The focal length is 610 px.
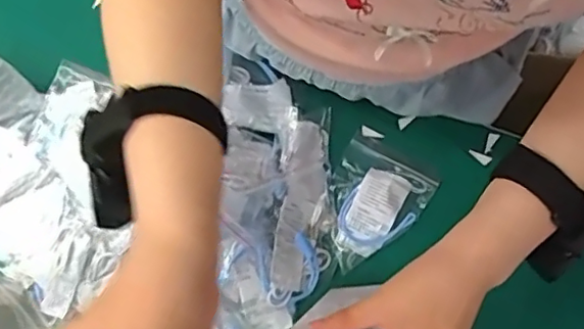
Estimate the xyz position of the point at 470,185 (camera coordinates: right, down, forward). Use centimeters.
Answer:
(16.3, 1.9, 55.6)

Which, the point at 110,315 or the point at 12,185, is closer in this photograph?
the point at 110,315

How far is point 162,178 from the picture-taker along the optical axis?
0.293 m

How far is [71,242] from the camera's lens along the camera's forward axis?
51.8cm

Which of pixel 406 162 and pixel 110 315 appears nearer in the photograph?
pixel 110 315

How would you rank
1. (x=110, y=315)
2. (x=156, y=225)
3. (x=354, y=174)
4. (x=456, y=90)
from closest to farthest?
(x=110, y=315) → (x=156, y=225) → (x=456, y=90) → (x=354, y=174)

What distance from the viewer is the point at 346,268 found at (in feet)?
1.750

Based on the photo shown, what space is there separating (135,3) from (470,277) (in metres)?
0.260

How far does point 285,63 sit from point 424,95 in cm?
11.7

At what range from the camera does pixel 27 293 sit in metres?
0.537

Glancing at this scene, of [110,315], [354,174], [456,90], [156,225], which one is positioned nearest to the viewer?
[110,315]

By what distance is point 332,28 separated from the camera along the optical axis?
1.291 feet

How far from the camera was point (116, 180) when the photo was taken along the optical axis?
343 mm

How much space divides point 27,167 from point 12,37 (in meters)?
0.163

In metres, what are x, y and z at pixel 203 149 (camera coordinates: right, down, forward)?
(-0.046, -0.008, 0.317)

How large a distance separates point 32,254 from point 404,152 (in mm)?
346

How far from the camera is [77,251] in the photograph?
51.5 cm

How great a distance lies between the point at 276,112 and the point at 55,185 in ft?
0.676

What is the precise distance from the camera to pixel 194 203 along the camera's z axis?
0.952 ft

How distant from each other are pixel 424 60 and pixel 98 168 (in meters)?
0.211

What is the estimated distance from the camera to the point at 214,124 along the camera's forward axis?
0.339 metres

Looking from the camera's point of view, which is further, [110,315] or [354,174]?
[354,174]

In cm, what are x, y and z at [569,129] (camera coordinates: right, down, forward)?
(18.1, -2.3, 39.7)
